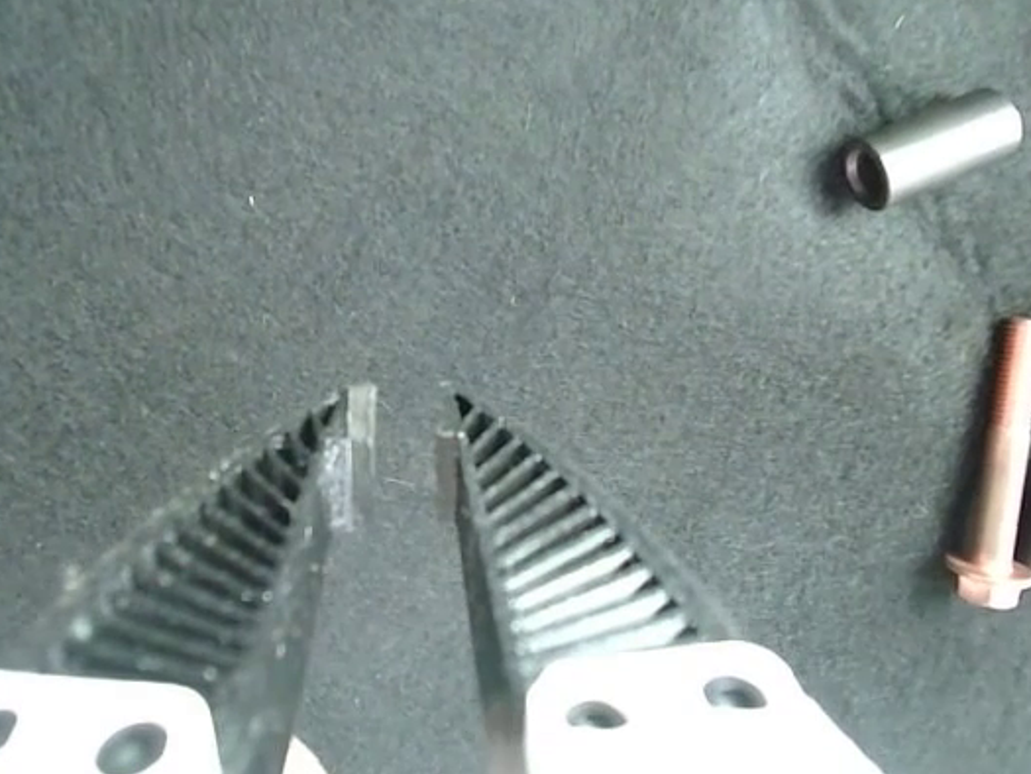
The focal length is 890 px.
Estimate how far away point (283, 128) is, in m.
0.190
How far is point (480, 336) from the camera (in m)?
0.202
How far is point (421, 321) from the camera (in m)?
0.200
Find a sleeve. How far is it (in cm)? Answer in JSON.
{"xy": [933, 152], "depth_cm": 18.8}
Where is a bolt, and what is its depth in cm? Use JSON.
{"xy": [1002, 466], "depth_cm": 21.1}
